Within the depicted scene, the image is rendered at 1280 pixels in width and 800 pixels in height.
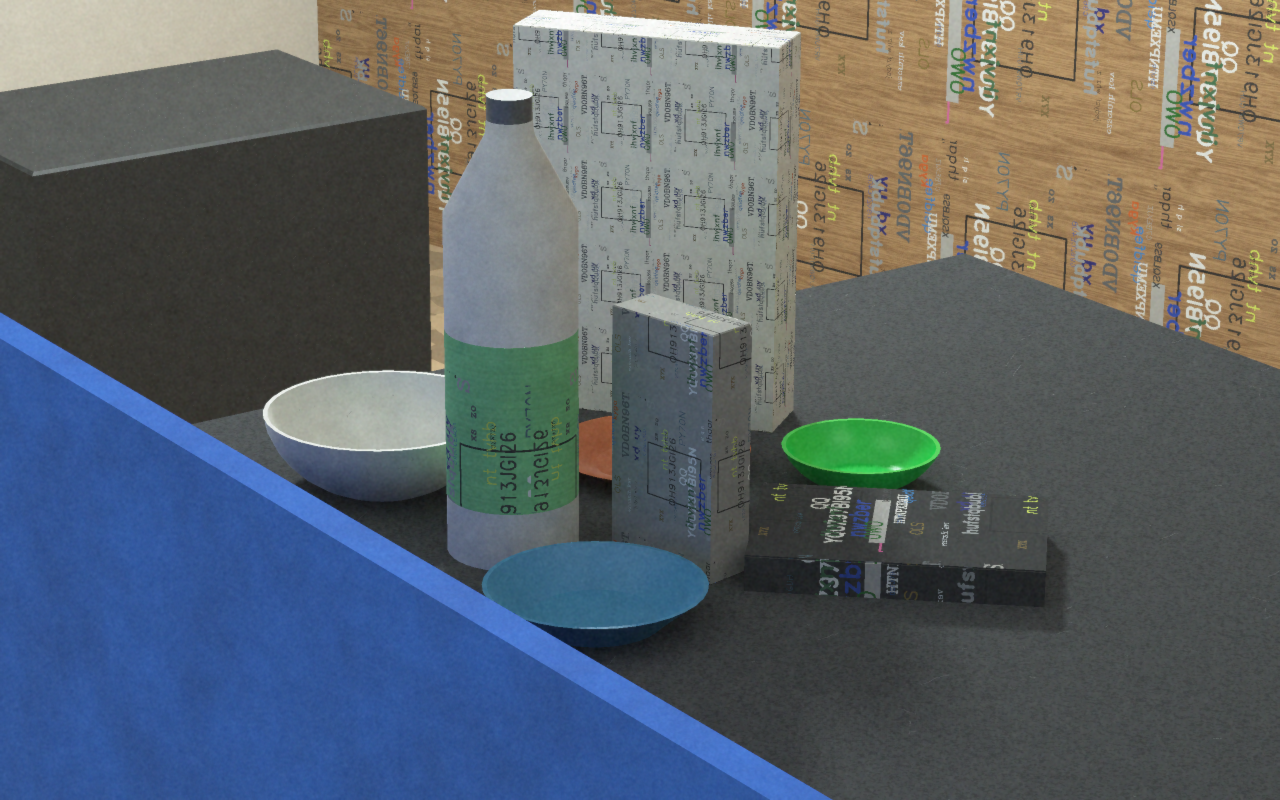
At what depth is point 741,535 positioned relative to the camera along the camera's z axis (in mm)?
2183

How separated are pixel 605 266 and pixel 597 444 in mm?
139

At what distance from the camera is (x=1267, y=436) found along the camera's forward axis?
8.013ft

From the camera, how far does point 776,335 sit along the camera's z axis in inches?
95.45

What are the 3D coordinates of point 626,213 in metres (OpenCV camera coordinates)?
(-0.010, -0.136, 2.427)

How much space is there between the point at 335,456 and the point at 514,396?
16.7 centimetres

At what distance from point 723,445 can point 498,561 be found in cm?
17.1

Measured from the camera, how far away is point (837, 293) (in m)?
2.761

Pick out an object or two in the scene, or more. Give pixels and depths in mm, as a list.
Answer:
- bowl (860, 452): 2383 mm
- bottle (510, 345): 2141 mm

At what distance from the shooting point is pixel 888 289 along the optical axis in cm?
277.2

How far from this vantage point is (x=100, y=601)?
1799mm

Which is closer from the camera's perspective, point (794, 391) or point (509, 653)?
point (509, 653)

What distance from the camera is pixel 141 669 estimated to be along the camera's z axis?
1773 millimetres

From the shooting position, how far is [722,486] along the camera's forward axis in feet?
7.078

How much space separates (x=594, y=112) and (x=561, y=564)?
0.400m

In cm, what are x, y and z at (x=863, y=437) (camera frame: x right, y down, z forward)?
(16.0, 2.7, 238.9)

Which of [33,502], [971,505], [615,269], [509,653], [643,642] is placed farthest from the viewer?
[615,269]

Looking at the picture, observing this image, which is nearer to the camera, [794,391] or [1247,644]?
[1247,644]
